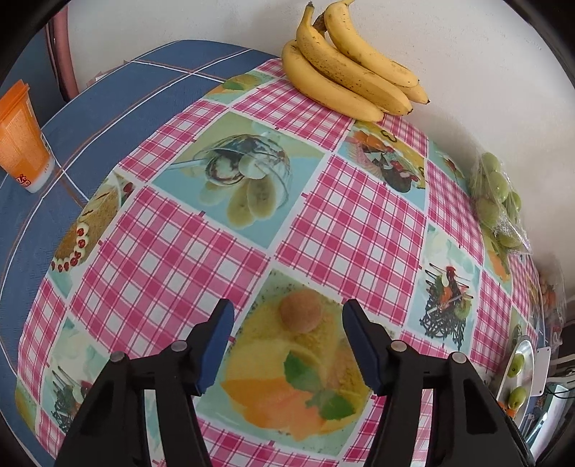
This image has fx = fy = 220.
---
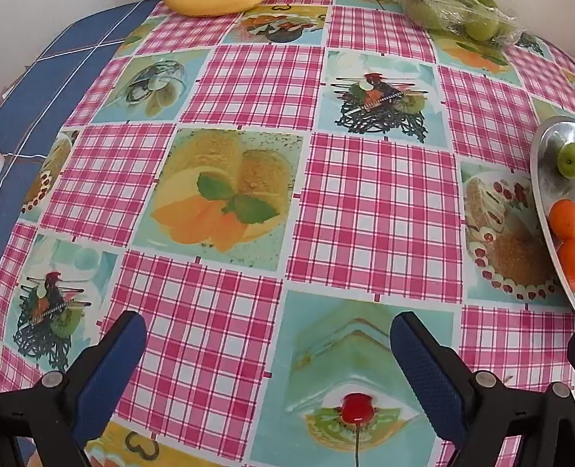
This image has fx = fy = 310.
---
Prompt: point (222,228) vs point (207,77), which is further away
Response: point (207,77)

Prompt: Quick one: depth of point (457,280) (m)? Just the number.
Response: 0.191

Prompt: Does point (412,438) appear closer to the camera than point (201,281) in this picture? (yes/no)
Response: Yes.

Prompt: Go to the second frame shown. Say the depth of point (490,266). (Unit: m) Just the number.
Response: 0.192

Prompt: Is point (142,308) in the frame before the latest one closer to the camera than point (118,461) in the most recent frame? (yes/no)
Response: Yes.

